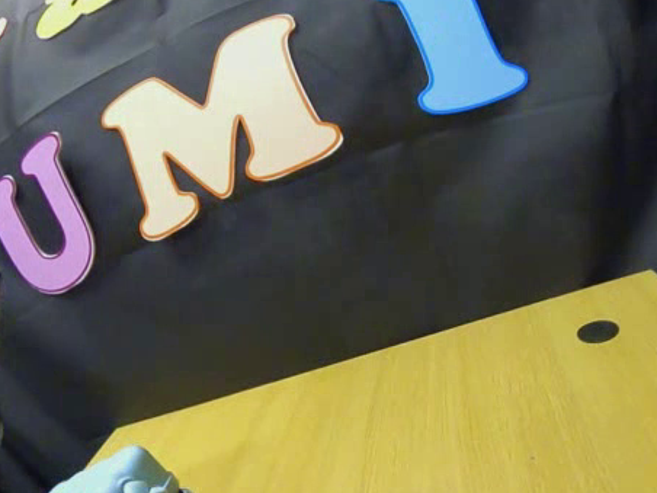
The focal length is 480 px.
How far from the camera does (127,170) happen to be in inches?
30.42

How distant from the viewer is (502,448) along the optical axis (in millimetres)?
416

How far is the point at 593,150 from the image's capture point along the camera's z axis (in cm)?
62.9

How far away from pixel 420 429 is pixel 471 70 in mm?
583

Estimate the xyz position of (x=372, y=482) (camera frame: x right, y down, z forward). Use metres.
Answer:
(0.036, 0.291, 0.452)

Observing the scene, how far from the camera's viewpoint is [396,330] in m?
0.780

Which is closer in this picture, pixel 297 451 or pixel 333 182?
pixel 297 451

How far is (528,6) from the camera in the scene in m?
0.596

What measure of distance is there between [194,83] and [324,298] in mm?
485

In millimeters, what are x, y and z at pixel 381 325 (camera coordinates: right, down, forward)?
(90, 152, 782)

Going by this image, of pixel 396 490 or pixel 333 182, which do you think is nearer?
pixel 396 490

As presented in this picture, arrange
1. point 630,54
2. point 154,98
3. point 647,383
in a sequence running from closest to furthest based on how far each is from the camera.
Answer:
point 647,383
point 630,54
point 154,98

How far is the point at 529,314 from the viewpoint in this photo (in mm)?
681

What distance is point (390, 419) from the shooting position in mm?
558

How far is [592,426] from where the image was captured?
38.4 cm

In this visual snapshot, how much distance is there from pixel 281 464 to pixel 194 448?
224 mm

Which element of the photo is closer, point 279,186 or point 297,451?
point 297,451

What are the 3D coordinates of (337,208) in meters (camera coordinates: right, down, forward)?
(0.013, -0.068, 0.742)

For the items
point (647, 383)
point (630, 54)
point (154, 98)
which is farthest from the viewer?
point (154, 98)

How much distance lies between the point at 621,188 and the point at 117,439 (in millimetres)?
1111

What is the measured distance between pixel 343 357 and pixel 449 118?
48.9 cm

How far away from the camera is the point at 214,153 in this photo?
2.469ft

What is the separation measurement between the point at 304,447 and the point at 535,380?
325mm
